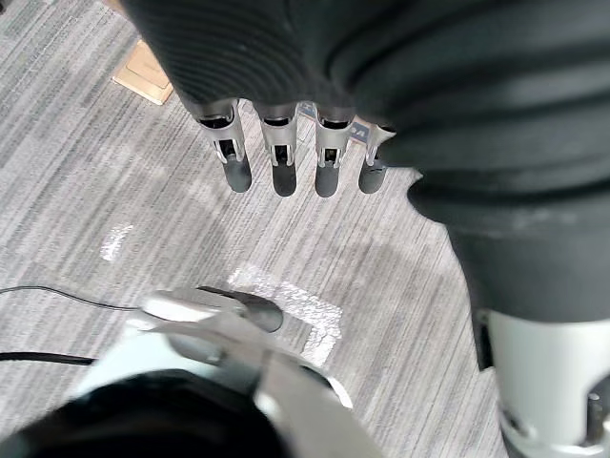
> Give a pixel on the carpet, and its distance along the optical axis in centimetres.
(115,172), 54 centimetres
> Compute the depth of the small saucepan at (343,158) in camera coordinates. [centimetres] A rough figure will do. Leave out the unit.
no small saucepan visible
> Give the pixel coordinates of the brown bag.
not in frame
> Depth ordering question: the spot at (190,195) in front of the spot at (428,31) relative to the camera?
no
